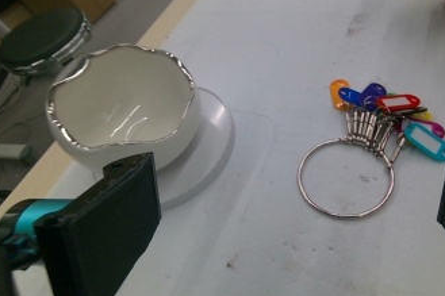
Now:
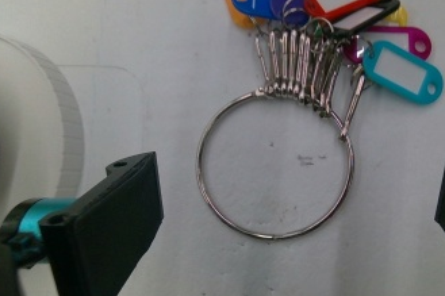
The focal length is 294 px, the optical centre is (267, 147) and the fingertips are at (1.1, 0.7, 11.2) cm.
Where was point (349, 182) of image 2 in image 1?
[390, 193]
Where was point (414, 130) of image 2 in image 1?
[433, 173]
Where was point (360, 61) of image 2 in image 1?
[403, 130]
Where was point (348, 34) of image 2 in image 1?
[397, 115]
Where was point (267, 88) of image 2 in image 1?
[348, 137]
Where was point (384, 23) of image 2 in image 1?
[419, 118]
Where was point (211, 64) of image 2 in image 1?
[318, 122]
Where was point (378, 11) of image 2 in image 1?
[414, 109]
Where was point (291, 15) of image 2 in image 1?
[368, 105]
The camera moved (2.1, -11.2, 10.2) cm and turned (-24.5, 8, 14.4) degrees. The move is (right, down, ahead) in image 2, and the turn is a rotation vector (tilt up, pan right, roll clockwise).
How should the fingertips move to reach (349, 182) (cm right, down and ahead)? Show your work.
Match in image 1: (390, 193)
Lens distortion: small
Corrected for the turn = (390, 193) rotated by (24.5, -8, -14.4) degrees = (340, 39)
Shift in y = 39 - 182 = -143 px
Pixels from centre = 39 - 147 = -108 px
Depth = (focal length × move down - pixels from centre × move ahead) / shift = (294 × (-11.2) - (-108) × 10.2) / (-143) = (-3292.8 - (-1101.6)) / (-143) = -2191.2 / (-143) = 15.3 cm
Right of the camera = (x - centre x) × depth / focal length = (349 - 267) × 15.3 / 294 = 4.3 cm
Down from the camera = (y - centre y) × depth / focal length = (182 - 147) × 15.3 / 294 = 1.8 cm
Offset = (right, down, depth) - fingertips = (4.3, 1.8, 15.3) - (1.1, 0.7, 11.2) = (3.2, 1.1, 4.1) cm
Between the fingers? no
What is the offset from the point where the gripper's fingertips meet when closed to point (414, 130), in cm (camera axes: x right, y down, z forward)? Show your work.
Match in image 1: (433, 173)
Lens distortion: small
Corrected for the turn = (433, 173) rotated by (24.5, -8, -14.4) degrees = (379, 8)
Shift in y = 8 - 130 = -122 px
Pixels from centre = 8 - 147 = -139 px
Depth = (focal length × move down - pixels from centre × move ahead) / shift = (294 × (-11.2) - (-139) × 10.2) / (-122) = (-3292.8 - (-1417.8)) / (-122) = -1875 / (-122) = 15.4 cm
Right of the camera = (x - centre x) × depth / focal length = (414 - 267) × 15.4 / 294 = 7.7 cm
Down from the camera = (y - centre y) × depth / focal length = (130 - 147) × 15.4 / 294 = -0.9 cm
Offset = (right, down, depth) - fingertips = (7.7, -0.9, 15.4) - (1.1, 0.7, 11.2) = (6.6, -1.6, 4.2) cm
Between the fingers? no
